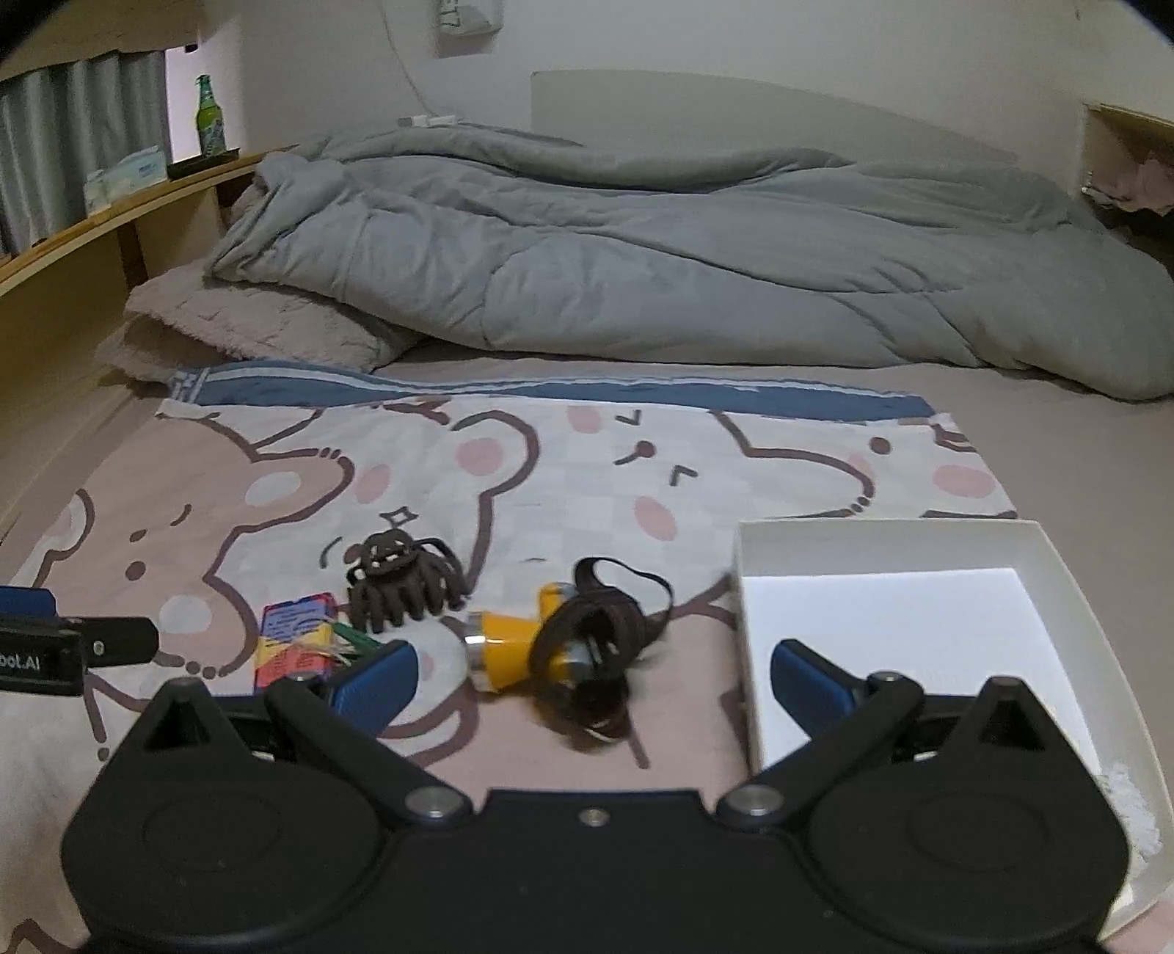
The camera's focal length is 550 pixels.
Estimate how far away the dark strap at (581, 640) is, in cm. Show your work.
Actual span: about 5.2 cm
Endpoints: (542, 626), (635, 660)
Apparent span = sqrt((635 - 542)^2 + (660 - 626)^2) = 99 px
Depth = focal length * actual span / apparent span = 550 * 5.2 / 99 = 28.9 cm
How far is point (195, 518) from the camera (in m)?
0.426
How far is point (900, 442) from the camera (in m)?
0.491
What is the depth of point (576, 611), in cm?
28.6
